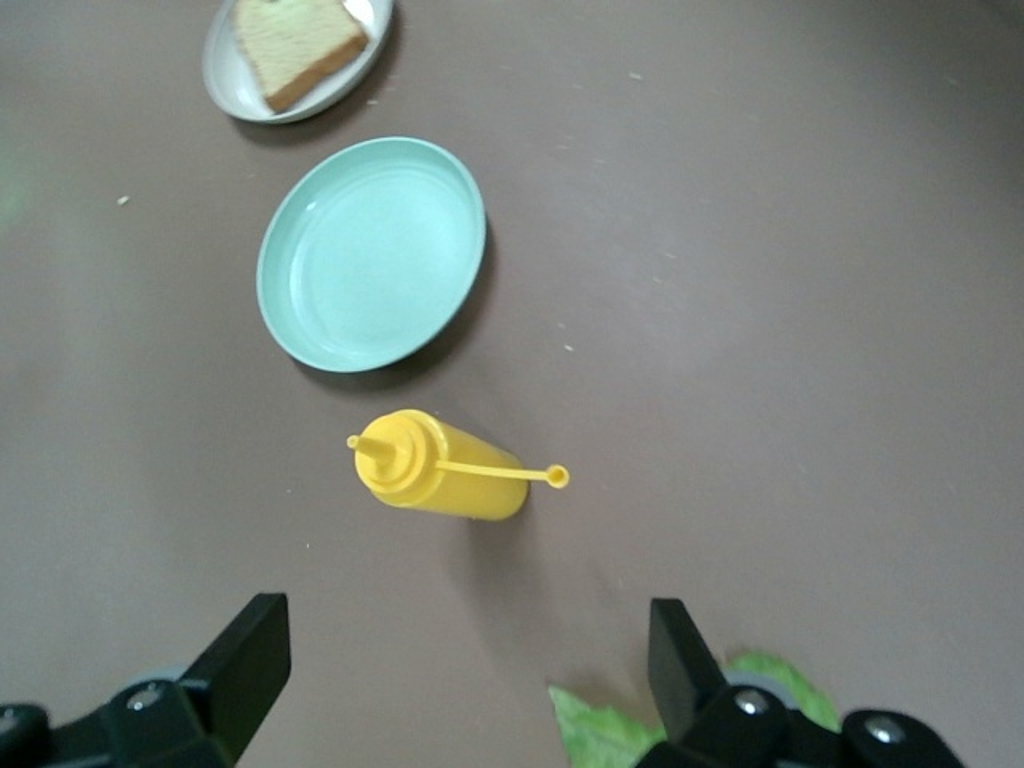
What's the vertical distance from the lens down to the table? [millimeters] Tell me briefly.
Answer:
The lens's height over the table is 406 millimeters.
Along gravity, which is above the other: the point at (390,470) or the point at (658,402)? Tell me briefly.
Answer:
Of the point at (390,470) and the point at (658,402), the point at (390,470) is higher.
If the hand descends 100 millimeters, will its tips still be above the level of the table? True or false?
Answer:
True.
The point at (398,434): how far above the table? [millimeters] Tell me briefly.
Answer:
The point at (398,434) is 151 millimeters above the table.
